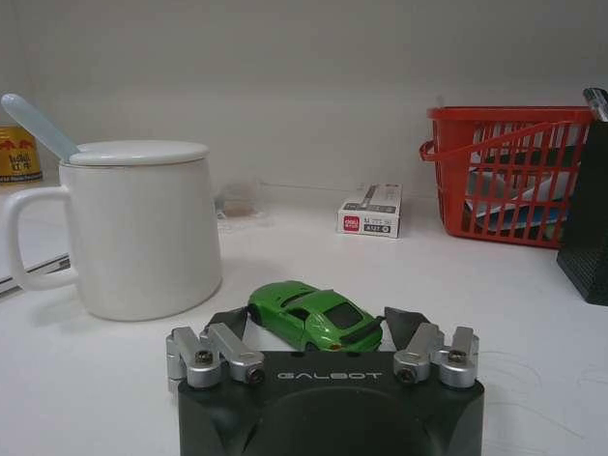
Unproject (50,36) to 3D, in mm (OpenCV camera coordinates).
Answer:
(-436, -331, 643)

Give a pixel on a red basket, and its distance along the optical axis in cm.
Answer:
(506, 176), 31.9 cm

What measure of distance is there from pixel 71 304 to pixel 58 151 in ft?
0.321

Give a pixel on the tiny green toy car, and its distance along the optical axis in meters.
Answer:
[314, 317], 0.184 meters

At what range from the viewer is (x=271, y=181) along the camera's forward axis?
0.586 metres

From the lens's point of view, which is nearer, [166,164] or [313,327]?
[313,327]

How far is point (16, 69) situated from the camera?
26.02 inches

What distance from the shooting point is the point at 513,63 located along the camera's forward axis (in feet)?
1.431

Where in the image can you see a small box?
(370, 210)

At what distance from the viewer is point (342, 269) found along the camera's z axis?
0.292 meters

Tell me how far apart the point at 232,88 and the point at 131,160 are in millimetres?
408

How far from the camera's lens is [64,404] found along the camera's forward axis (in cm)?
15.7

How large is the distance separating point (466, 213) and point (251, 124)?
0.347 meters

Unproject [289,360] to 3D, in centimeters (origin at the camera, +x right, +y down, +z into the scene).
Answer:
(-0.5, 4.7, 13.2)

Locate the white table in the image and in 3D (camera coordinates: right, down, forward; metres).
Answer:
(535, 327), at (0.132, 0.057, 0.216)

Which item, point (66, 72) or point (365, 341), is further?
point (66, 72)

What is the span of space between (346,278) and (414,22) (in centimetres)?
35.2

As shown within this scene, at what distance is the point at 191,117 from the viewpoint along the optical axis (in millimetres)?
600

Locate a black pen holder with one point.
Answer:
[597,213]

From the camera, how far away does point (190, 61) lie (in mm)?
571

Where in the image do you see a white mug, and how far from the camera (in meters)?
(138, 229), 0.202 meters

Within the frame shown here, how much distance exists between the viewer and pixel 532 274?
0.924ft
